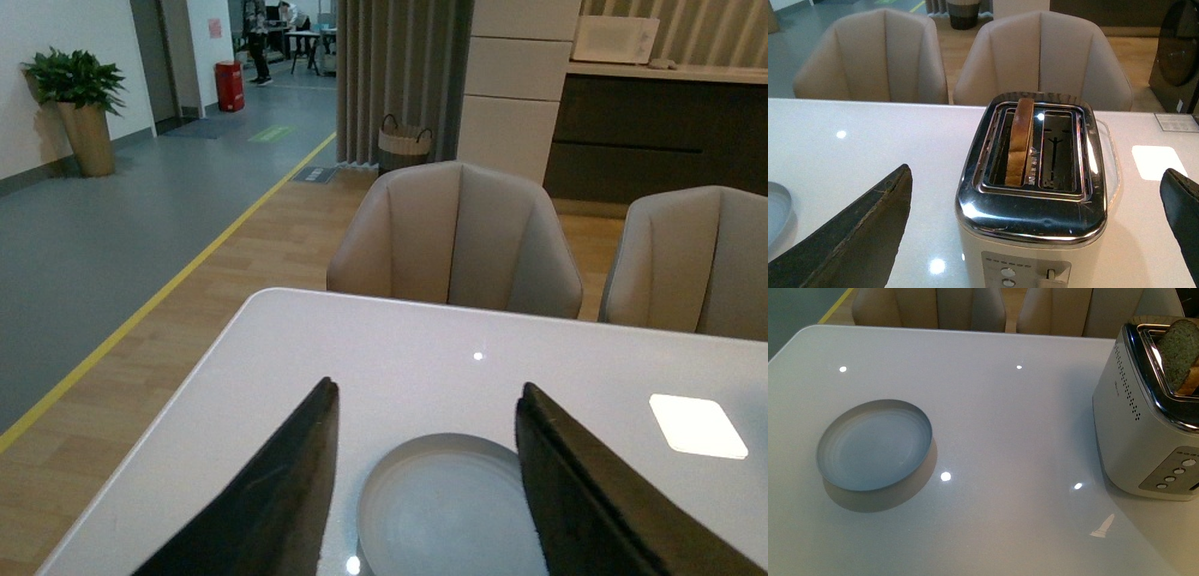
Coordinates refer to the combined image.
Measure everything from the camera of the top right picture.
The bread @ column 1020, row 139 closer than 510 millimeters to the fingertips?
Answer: yes
